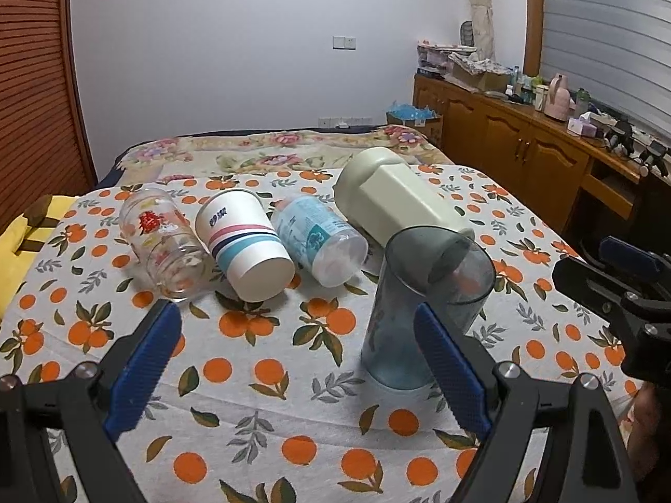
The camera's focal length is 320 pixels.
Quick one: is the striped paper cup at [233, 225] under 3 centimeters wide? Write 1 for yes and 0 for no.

0

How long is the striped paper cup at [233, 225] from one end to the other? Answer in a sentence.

Lengthwise, the striped paper cup at [233, 225] comes in at around 10.3 centimeters.

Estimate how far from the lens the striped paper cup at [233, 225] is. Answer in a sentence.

Seen from the camera, the striped paper cup at [233, 225] lies at a depth of 26.0 centimeters.

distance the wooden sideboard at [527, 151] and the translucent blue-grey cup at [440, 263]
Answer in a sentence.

The translucent blue-grey cup at [440, 263] lies at a distance from the wooden sideboard at [527, 151] of about 157.3 centimeters.

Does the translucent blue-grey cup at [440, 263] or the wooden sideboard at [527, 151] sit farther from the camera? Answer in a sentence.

Of the translucent blue-grey cup at [440, 263] and the wooden sideboard at [527, 151], the more remote from the camera is the wooden sideboard.

